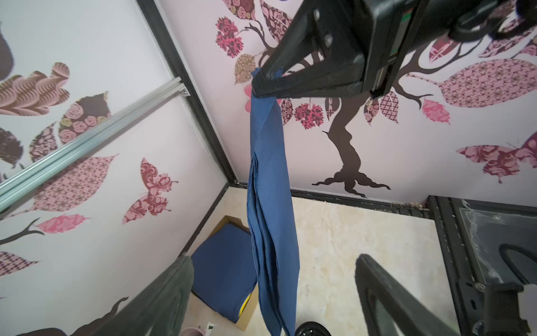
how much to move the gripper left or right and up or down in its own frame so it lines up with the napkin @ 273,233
Right 0.002 meters and down 0.026 meters.

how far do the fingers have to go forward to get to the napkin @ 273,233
0.046 meters.

